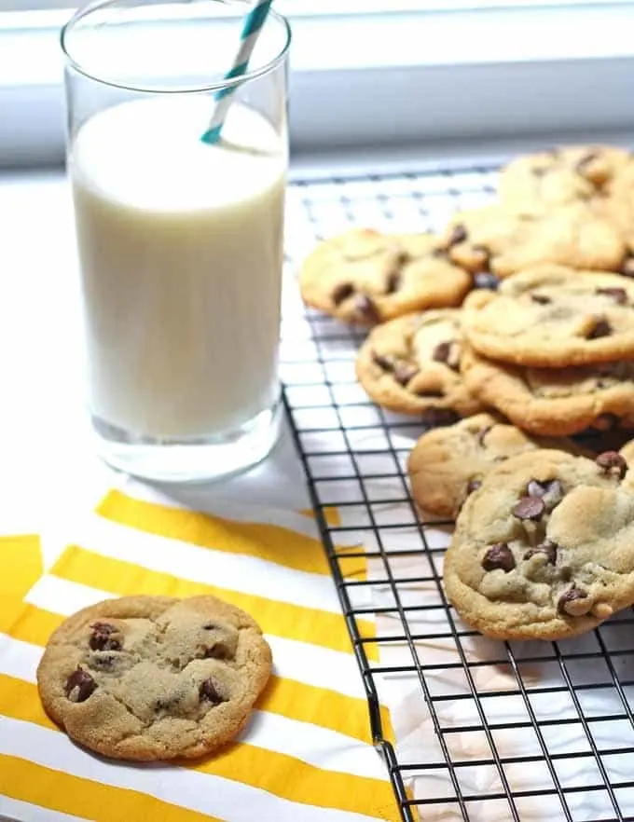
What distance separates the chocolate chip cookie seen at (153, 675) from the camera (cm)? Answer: 57.1cm from the camera.
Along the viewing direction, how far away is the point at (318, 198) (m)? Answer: 0.804m from the camera.
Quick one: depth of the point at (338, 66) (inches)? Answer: It's roughly 32.2in from the lens.
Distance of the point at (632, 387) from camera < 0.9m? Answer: yes
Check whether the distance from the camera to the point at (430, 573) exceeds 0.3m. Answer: yes
